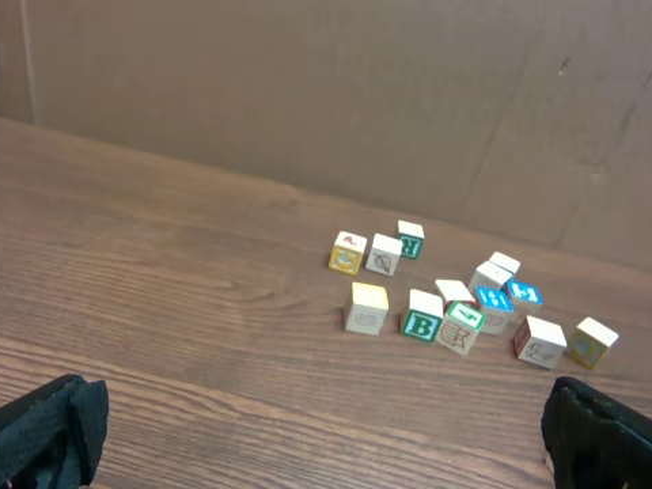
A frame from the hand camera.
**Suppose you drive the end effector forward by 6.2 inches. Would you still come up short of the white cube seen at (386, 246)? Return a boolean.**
true

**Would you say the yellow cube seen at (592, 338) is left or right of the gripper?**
right

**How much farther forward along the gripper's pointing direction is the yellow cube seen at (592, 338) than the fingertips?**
roughly 9.8 inches

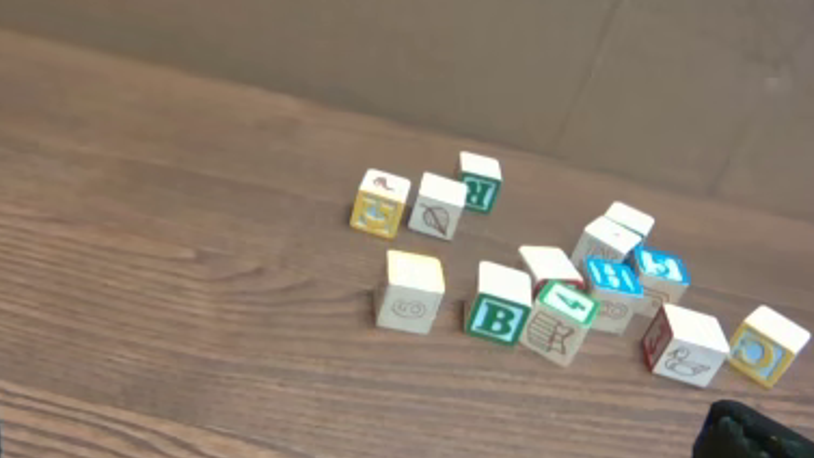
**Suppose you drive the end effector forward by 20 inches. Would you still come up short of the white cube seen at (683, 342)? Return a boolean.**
false

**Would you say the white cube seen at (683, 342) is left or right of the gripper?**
right

